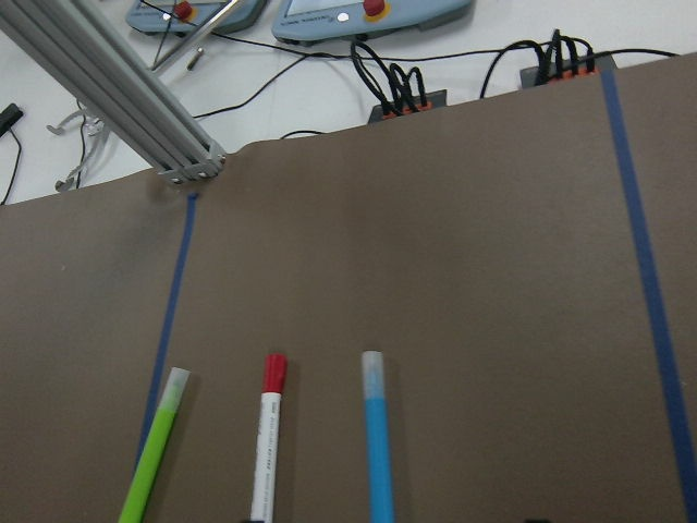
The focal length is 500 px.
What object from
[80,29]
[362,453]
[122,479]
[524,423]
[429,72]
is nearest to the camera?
[524,423]

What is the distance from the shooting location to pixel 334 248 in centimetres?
43.6

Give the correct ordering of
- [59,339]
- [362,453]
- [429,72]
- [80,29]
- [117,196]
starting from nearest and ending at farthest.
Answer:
[362,453], [80,29], [59,339], [117,196], [429,72]

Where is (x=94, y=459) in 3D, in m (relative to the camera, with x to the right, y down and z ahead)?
(-0.222, 0.174, 0.436)

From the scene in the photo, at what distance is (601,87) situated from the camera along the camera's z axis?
40.9 centimetres

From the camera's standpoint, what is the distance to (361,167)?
462 millimetres

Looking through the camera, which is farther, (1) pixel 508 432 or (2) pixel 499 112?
(2) pixel 499 112

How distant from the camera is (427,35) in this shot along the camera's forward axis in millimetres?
639

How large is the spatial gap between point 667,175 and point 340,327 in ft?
0.877

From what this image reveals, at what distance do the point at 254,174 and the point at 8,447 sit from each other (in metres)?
0.350

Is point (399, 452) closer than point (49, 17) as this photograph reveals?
Yes

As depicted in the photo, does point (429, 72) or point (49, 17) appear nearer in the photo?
point (49, 17)

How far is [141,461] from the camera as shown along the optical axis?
0.406 metres

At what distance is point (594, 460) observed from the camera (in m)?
0.310

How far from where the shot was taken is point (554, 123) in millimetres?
411

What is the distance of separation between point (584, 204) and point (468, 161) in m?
0.098

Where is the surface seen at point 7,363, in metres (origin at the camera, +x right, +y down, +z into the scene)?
(-0.354, 0.107, 0.518)

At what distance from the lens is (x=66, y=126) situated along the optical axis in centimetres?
83.9

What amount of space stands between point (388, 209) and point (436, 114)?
3.99 inches

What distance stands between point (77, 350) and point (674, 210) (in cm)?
52.9

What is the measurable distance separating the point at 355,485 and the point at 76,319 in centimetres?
33.5

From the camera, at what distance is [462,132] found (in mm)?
439

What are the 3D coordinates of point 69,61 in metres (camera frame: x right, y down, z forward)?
(-0.229, -0.162, 0.409)
